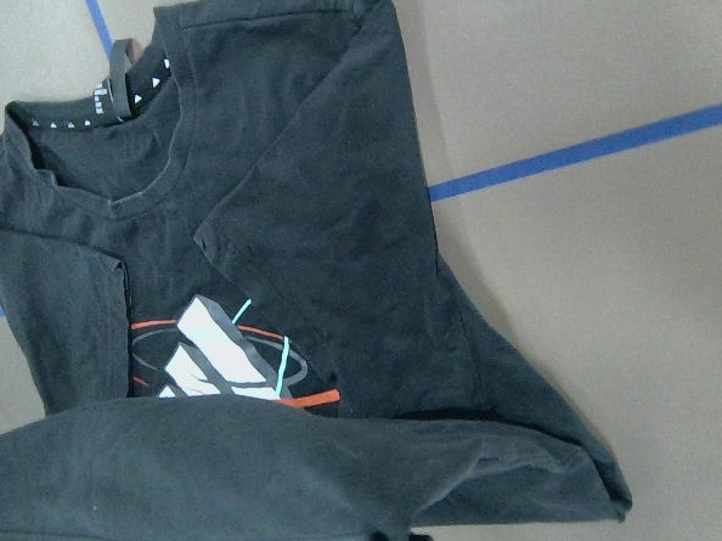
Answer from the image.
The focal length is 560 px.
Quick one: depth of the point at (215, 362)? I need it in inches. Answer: Roughly 17.9 in from the viewpoint.
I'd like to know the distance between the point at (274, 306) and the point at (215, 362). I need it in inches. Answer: It's about 3.3 in.
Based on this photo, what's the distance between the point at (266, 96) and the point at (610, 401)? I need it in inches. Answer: approx 11.2 in
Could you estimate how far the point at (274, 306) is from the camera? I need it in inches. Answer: Depth: 16.3 in.
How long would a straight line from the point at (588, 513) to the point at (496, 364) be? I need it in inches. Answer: Just about 4.4 in.
